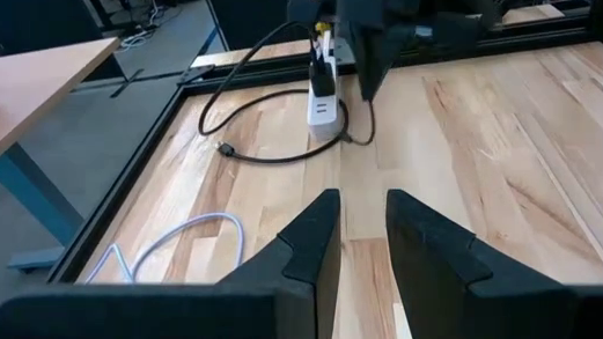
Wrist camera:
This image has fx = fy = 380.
Query: From the camera, how far is the white block at (325, 108)?
A) 53.3 centimetres B) 28.6 centimetres C) 8.2 centimetres D) 15.4 centimetres
Result: A
Query: side-to-side offset of the white block at (325, 108) from fingertips
Result: left by 1.7 centimetres
